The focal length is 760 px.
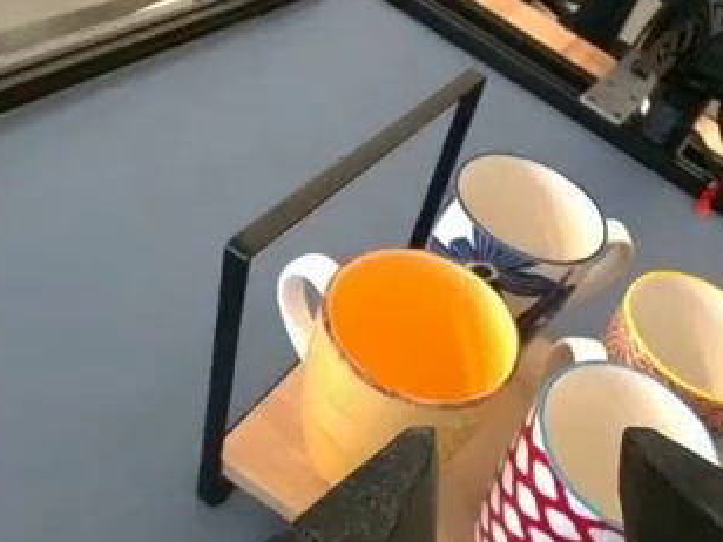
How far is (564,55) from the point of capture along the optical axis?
86.8 cm

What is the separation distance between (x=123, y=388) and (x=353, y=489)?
14.80 inches

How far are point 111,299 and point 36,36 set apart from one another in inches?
72.13

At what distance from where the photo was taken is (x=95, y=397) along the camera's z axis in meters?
0.42

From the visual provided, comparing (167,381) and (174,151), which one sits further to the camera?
(174,151)

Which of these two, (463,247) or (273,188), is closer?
(463,247)

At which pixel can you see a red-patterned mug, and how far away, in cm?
(562,493), 27.9 cm

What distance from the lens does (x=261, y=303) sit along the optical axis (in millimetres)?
500

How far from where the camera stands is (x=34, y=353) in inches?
17.18

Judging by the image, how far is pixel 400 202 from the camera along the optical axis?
606 mm

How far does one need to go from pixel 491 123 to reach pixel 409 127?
1.370ft

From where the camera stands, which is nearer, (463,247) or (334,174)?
(334,174)

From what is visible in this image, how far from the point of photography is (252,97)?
2.129 ft

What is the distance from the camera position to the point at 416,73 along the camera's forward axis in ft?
2.47

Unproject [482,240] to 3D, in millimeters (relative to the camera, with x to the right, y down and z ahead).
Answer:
(58, -14, 356)

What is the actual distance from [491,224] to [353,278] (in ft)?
0.29

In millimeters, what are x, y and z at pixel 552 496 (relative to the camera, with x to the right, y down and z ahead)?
(74, 87, 283)

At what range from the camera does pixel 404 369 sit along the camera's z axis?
1.139 feet
